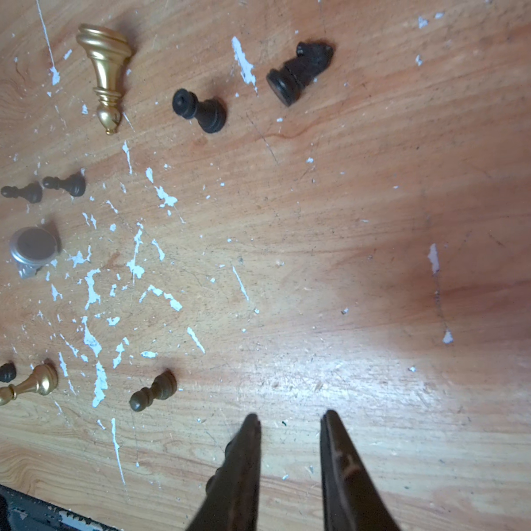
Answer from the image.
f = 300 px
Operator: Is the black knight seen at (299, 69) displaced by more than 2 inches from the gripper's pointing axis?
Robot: yes
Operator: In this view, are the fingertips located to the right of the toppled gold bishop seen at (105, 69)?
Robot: yes
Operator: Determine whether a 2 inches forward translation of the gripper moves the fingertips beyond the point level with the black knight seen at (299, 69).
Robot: no
